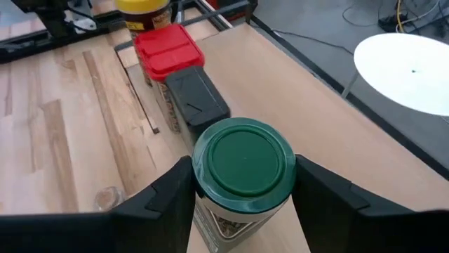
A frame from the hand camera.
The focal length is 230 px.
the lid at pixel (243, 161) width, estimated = 4.3 centimeters.
